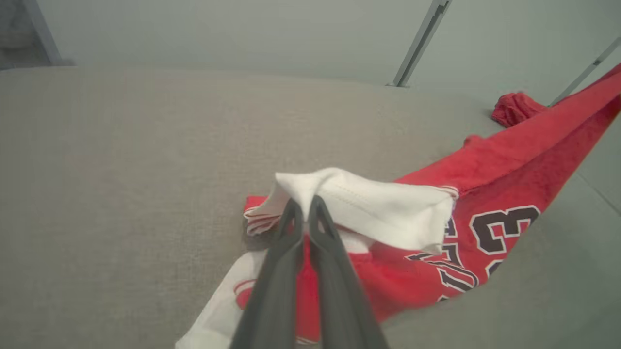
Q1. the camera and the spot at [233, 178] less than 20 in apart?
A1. Yep

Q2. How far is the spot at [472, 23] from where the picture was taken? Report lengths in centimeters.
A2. 74.4 cm

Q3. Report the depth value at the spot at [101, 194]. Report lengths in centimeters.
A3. 20.6 cm

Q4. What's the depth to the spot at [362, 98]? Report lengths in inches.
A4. 18.0 in

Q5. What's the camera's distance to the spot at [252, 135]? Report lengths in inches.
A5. 11.8 in

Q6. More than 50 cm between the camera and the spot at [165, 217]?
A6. Nope

